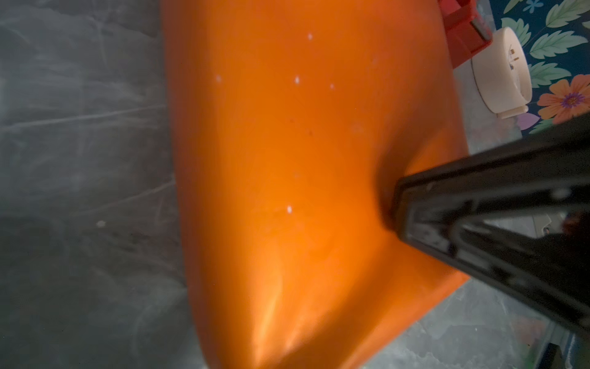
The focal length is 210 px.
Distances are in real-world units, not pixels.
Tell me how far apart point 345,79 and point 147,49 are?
0.11 metres

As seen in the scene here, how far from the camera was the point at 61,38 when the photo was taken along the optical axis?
9.3cm

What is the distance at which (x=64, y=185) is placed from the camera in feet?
0.28

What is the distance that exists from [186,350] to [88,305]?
0.05 m

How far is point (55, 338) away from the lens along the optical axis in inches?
3.15

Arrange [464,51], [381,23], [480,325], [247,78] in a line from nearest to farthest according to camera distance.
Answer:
[247,78] < [381,23] < [464,51] < [480,325]

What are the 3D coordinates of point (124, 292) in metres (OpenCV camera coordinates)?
(-0.072, 0.044, 0.092)

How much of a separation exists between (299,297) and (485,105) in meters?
0.48

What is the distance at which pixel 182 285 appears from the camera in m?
0.10

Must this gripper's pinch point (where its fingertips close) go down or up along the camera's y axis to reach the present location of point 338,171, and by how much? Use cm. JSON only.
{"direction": "up", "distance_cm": 5.5}

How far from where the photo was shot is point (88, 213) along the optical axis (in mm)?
89

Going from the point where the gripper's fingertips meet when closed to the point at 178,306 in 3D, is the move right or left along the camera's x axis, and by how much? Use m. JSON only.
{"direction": "left", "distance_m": 0.051}

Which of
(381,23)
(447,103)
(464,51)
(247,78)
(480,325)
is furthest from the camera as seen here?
(480,325)

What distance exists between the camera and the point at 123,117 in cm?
10.0

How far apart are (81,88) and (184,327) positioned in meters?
0.12

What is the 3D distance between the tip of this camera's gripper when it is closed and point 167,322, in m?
0.06

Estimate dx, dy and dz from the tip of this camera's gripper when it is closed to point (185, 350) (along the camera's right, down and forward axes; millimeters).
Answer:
(-47, 23, 6)

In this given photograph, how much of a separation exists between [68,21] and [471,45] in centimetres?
29.3

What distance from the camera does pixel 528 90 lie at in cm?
36.1

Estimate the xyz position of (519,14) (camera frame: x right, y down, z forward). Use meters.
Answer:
(0.525, -0.360, 0.458)

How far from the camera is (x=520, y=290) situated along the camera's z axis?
5.5 cm

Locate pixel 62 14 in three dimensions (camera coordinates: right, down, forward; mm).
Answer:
(-102, -74, 94)

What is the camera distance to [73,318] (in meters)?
0.08

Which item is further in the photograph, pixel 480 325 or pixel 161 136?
pixel 480 325

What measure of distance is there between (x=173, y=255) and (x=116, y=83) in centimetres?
8.4

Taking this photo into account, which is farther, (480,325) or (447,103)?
(480,325)

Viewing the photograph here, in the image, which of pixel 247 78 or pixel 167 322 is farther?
pixel 167 322
